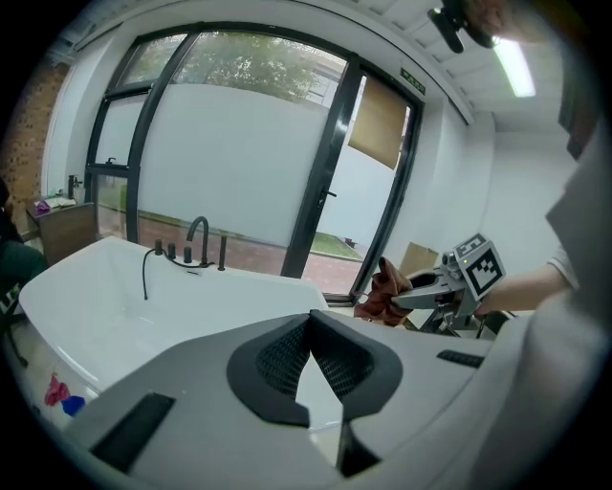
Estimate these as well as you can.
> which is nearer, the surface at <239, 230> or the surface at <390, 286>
the surface at <390, 286>
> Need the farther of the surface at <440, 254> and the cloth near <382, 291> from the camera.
the surface at <440, 254>
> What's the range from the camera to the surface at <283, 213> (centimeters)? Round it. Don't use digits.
one hundred fifteen centimetres
